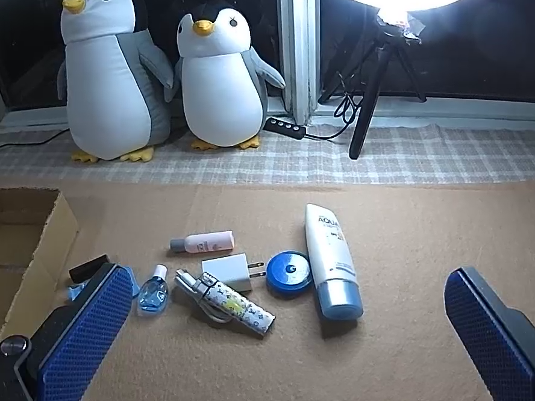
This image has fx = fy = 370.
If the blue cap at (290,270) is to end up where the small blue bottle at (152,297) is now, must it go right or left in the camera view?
left

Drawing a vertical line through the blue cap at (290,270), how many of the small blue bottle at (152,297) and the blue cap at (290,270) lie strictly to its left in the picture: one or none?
one

